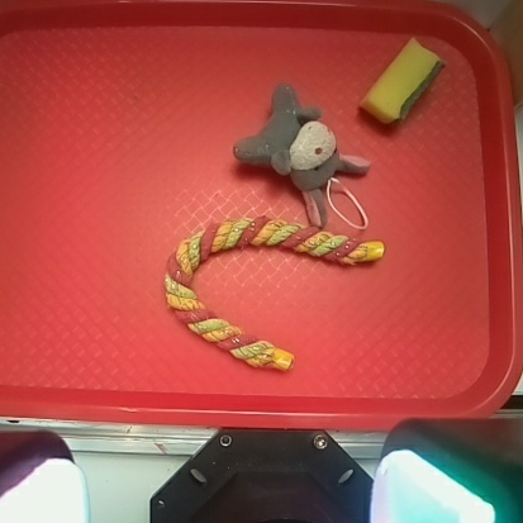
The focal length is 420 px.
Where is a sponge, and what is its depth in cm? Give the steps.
Pixel: (402, 80)
Endpoints: (385, 70), (420, 98)
Span in pixels = sqrt((420 - 385)**2 + (98 - 70)**2) = 45 px
True span ~ 3.2 cm
Depth = focal length * true span / span in pixels = 420 * 3.2 / 45 = 29.9 cm
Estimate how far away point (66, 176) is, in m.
0.31
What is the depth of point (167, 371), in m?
0.29
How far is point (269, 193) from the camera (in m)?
0.30
